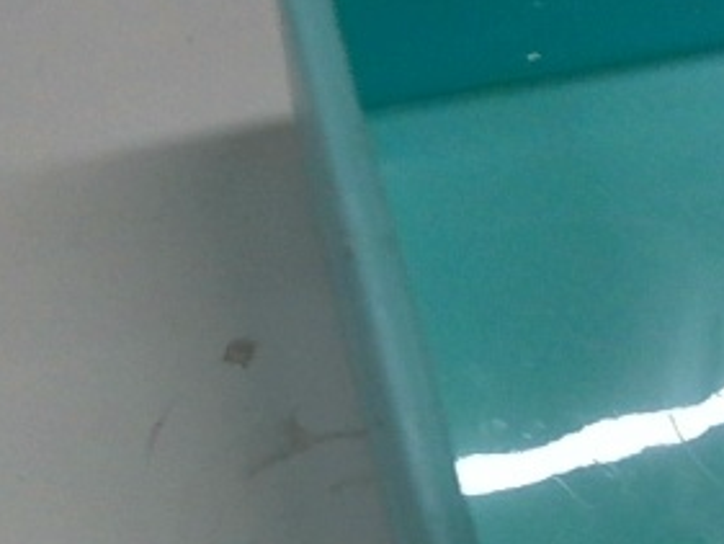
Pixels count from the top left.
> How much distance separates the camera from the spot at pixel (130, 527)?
Approx. 6.6 inches.
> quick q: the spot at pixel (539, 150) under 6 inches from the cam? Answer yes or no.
No.
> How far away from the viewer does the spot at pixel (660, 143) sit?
Approx. 7.8 inches.
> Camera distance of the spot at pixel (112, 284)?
Approx. 7.3 inches.
